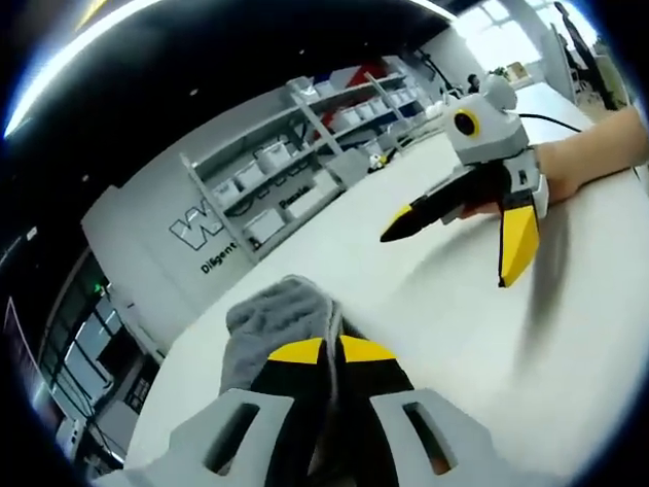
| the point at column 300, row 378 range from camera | 68 mm |
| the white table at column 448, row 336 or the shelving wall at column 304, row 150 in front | the white table |
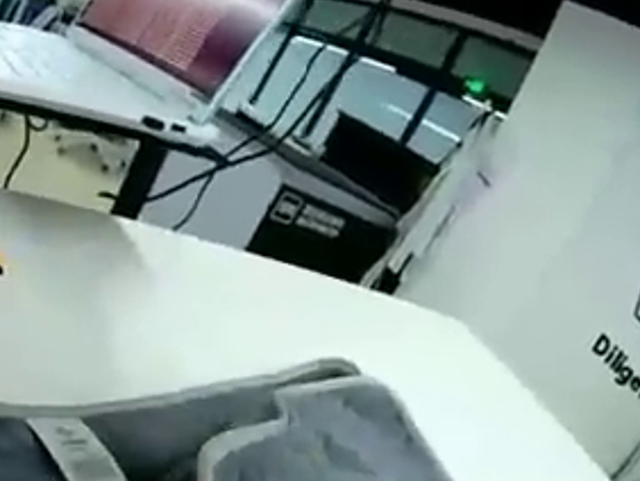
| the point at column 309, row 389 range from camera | 334 mm |
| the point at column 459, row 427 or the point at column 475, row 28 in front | the point at column 459, row 427 |
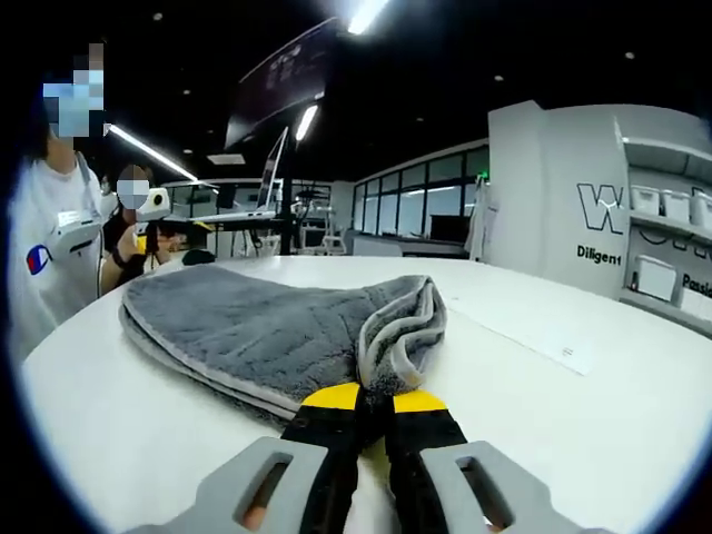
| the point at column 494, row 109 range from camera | 2086 mm |
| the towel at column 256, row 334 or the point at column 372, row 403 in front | the point at column 372, row 403 |
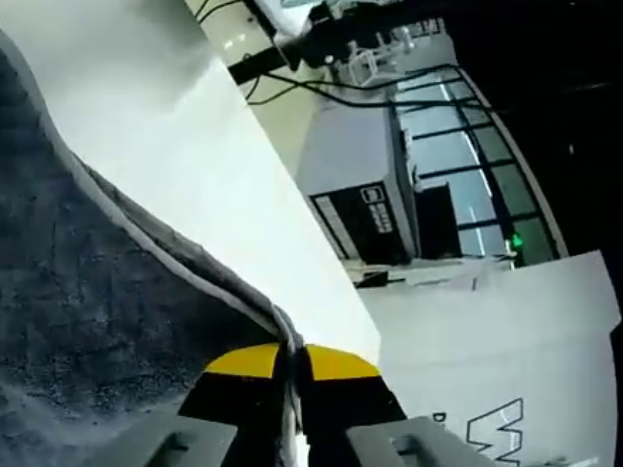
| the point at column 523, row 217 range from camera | 3072 mm |
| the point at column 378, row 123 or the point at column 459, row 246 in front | the point at column 378, row 123 |
